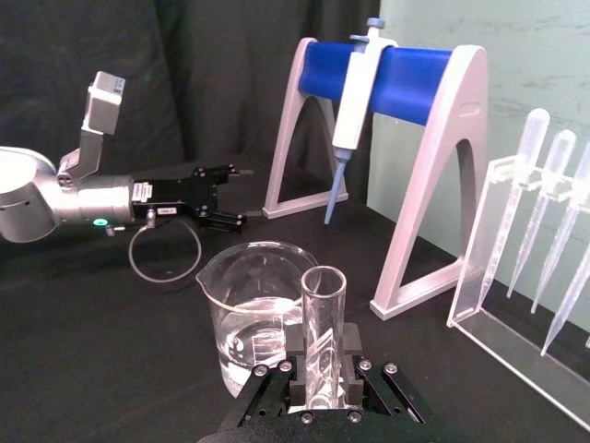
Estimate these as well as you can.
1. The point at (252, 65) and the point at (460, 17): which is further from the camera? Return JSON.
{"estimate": "point at (252, 65)"}
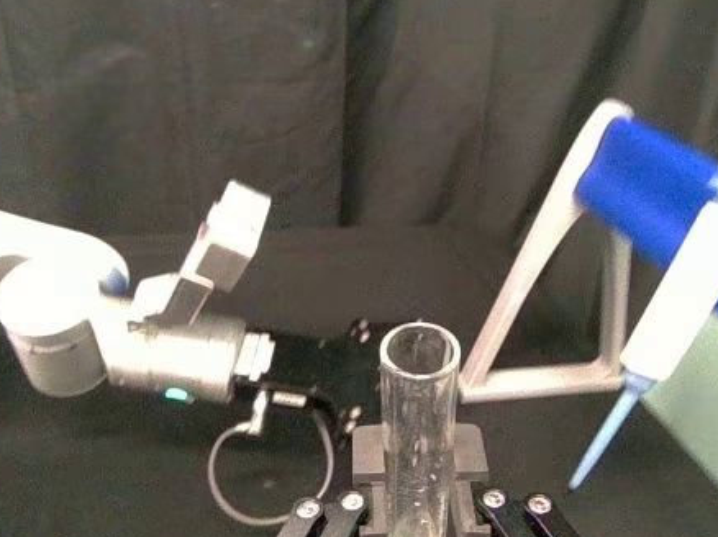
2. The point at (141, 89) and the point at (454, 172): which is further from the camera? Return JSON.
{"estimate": "point at (454, 172)"}
